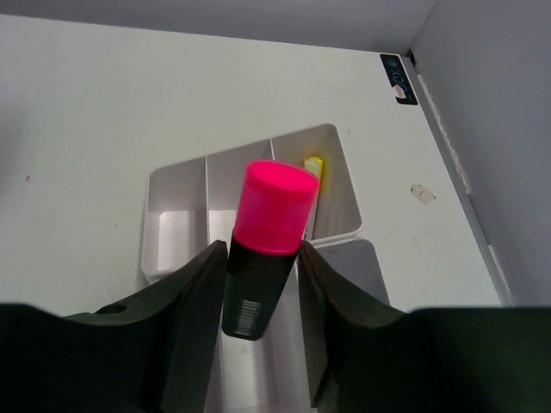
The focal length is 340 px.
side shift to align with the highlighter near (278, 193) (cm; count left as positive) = -0.7
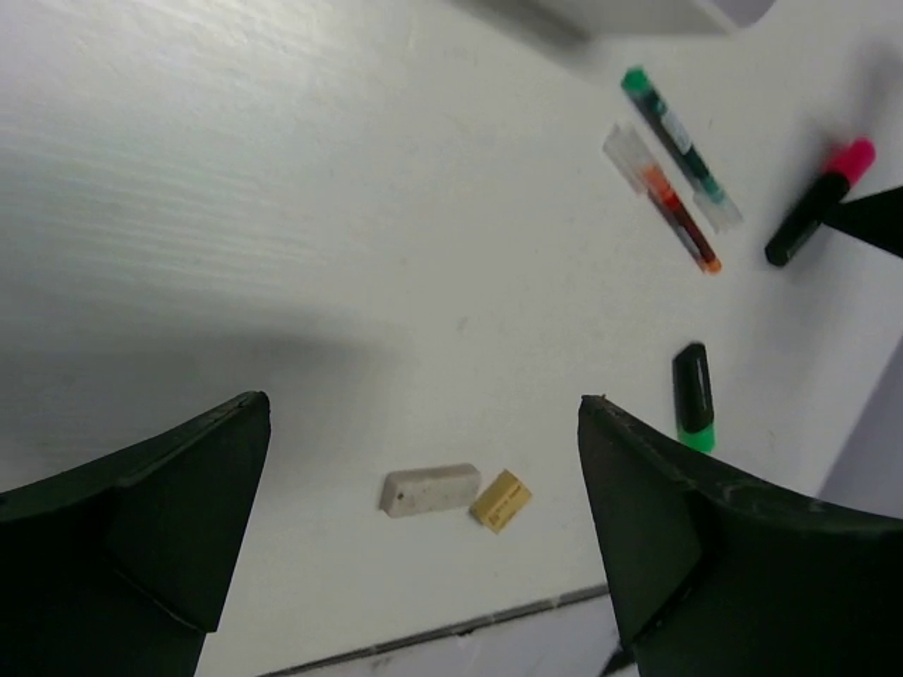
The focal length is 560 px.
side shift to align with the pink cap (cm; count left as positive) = -29.8
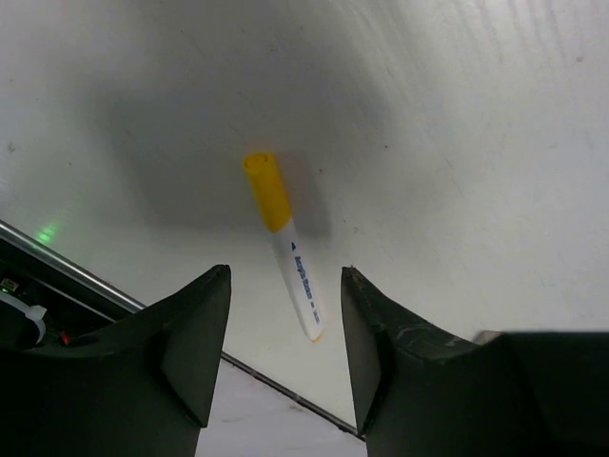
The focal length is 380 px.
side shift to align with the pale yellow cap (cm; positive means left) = 0.8
